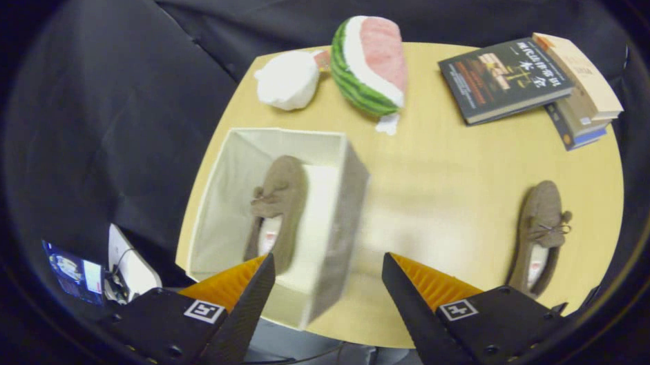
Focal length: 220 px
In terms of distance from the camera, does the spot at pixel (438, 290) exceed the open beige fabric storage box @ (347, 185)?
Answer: no
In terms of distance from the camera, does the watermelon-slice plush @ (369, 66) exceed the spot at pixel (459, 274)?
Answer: yes
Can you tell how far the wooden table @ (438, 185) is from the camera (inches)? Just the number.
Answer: 13.7
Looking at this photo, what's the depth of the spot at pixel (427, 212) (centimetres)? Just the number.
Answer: 33.9
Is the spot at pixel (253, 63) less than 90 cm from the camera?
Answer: yes
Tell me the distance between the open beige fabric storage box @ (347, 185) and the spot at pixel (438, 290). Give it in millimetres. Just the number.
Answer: 192
